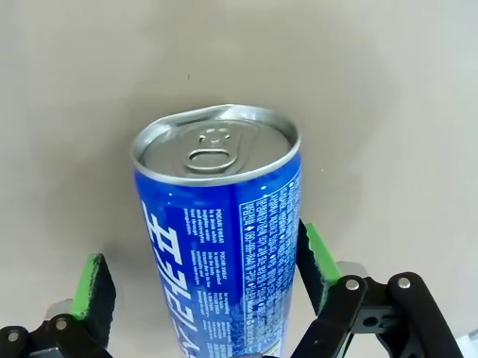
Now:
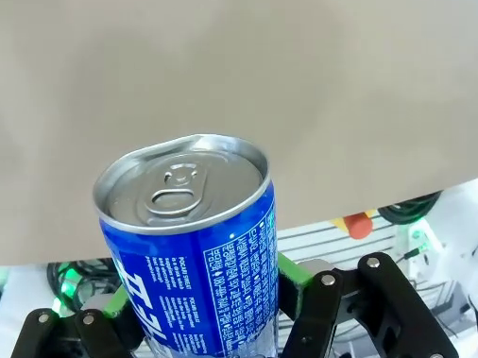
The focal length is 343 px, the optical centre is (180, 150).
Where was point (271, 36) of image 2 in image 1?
[389, 232]
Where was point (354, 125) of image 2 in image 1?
hidden
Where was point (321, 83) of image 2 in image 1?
hidden
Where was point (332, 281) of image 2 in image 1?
on the gripper
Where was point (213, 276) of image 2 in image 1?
moved
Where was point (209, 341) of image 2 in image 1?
on the gripper
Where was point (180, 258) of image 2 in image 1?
moved
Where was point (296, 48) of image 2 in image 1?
[407, 246]
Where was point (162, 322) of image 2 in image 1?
on the gripper
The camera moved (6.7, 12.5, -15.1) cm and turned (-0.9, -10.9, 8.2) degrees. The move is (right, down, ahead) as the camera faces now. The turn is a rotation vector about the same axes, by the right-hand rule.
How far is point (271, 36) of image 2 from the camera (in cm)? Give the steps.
In image 1: (389, 232)
Lens distortion: too large to triangulate
Estimated depth ~ 28.8 cm
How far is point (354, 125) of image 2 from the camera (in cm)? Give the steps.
In image 1: hidden, so can't triangulate
Estimated depth ~ 32.0 cm
